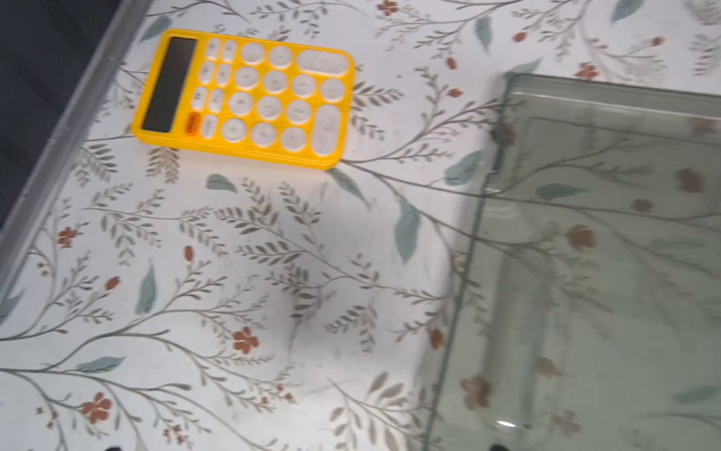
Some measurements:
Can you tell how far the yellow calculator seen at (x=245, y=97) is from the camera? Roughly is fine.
About 0.24 m.
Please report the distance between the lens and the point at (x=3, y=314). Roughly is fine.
About 0.19 m.
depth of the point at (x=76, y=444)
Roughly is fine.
About 0.17 m.
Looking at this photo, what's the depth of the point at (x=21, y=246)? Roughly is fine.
About 0.21 m.
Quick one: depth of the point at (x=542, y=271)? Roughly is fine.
About 0.22 m.
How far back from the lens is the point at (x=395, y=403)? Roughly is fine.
About 0.19 m.
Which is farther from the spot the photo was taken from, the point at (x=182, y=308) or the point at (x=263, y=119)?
The point at (x=263, y=119).
